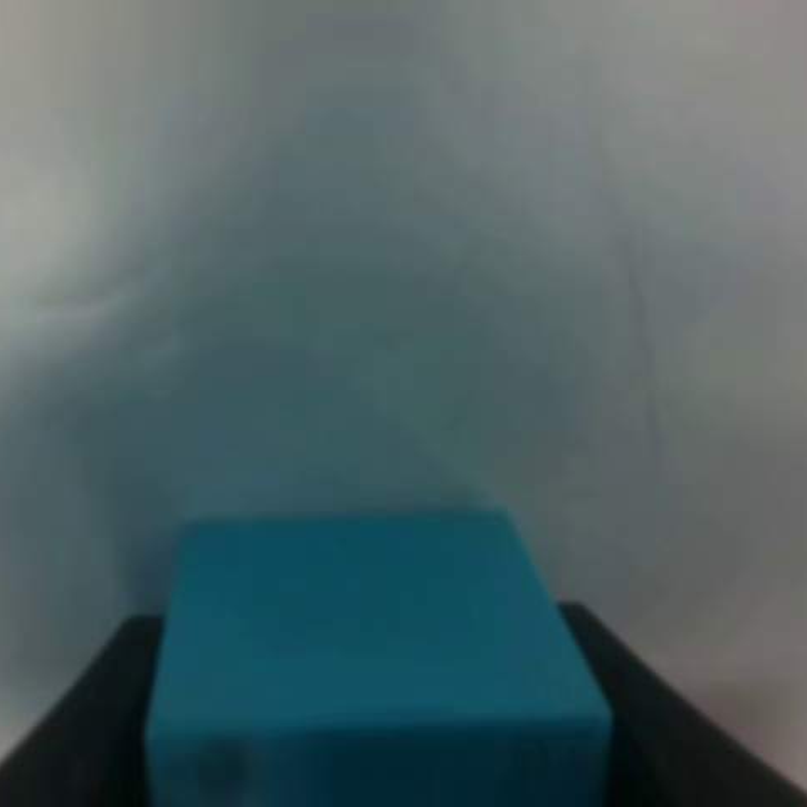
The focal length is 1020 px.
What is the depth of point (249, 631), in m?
0.113
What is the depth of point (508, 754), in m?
0.103
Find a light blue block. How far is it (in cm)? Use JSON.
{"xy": [385, 659], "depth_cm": 10.9}
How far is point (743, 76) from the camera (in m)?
0.123
